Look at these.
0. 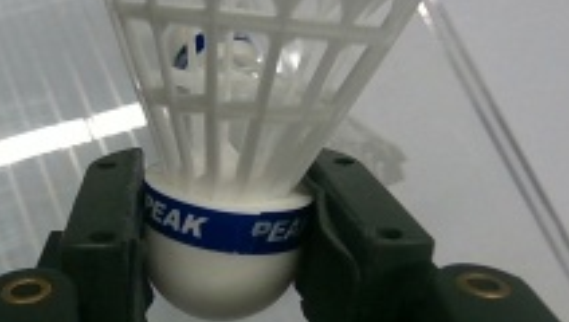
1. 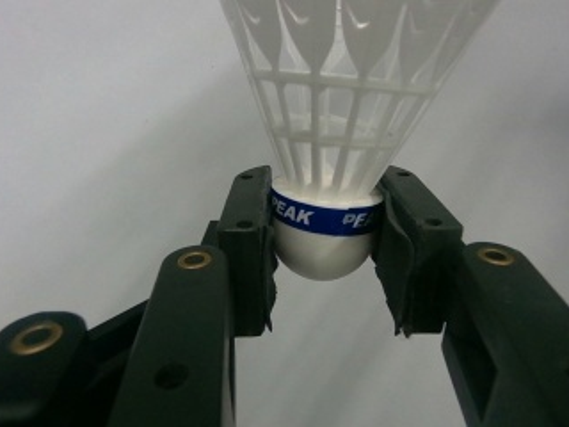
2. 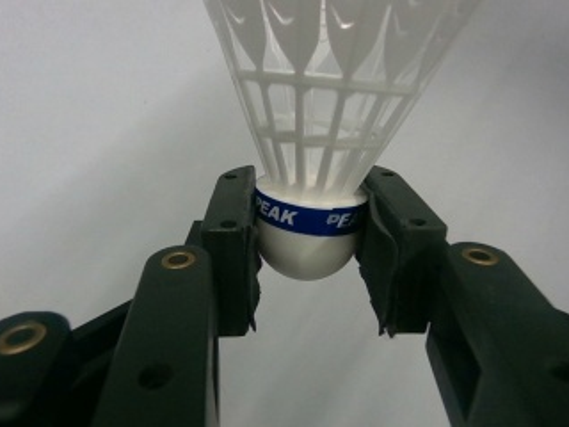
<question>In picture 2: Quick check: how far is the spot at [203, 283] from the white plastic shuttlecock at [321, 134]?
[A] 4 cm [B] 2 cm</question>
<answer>[A] 4 cm</answer>
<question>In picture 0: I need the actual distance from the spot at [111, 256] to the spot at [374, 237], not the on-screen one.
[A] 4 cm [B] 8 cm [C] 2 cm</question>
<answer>[A] 4 cm</answer>
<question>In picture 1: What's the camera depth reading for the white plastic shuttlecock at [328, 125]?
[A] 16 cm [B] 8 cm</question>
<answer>[B] 8 cm</answer>
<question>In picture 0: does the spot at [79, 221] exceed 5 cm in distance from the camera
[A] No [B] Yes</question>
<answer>[B] Yes</answer>
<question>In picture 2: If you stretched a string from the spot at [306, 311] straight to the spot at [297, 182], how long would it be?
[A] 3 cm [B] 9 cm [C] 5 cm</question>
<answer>[B] 9 cm</answer>
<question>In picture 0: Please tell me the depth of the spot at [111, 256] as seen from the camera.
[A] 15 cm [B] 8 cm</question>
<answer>[B] 8 cm</answer>
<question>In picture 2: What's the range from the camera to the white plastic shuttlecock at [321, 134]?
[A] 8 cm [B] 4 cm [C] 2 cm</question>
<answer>[A] 8 cm</answer>
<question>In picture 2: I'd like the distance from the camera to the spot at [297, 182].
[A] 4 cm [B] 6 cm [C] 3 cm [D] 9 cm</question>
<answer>[D] 9 cm</answer>
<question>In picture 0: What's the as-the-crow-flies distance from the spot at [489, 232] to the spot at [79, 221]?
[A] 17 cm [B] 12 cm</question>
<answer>[A] 17 cm</answer>
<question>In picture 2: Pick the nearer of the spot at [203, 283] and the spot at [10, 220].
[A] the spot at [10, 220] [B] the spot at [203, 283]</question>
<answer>[B] the spot at [203, 283]</answer>
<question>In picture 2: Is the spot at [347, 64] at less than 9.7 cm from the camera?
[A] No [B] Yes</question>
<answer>[B] Yes</answer>
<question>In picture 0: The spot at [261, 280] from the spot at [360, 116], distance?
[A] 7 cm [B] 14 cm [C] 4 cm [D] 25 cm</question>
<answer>[B] 14 cm</answer>
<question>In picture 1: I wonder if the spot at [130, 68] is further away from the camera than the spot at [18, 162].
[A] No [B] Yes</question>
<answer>[B] Yes</answer>
